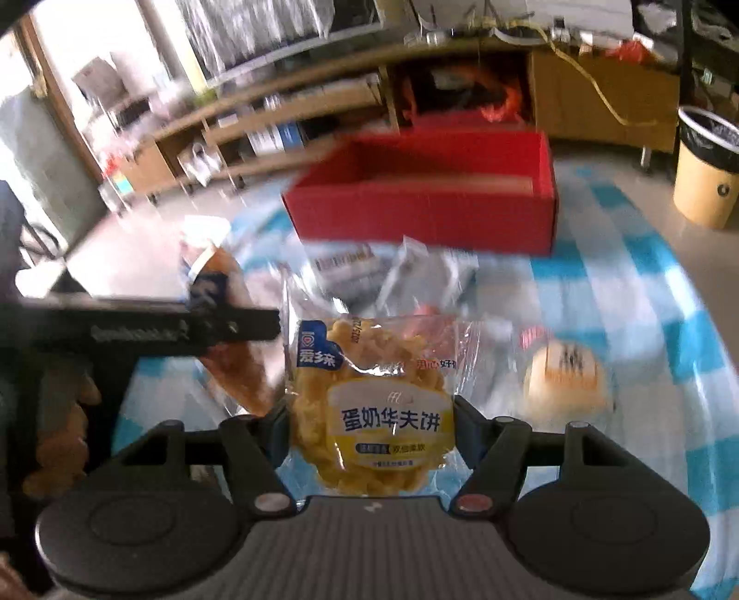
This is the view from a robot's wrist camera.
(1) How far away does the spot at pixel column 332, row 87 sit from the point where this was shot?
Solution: The estimated depth of the spot at pixel column 332, row 87 from the camera is 813 millimetres.
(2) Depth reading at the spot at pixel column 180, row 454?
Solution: The estimated depth of the spot at pixel column 180, row 454 from the camera is 67 millimetres.
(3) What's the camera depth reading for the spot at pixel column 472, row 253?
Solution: The camera is separated from the spot at pixel column 472, row 253 by 321 millimetres.
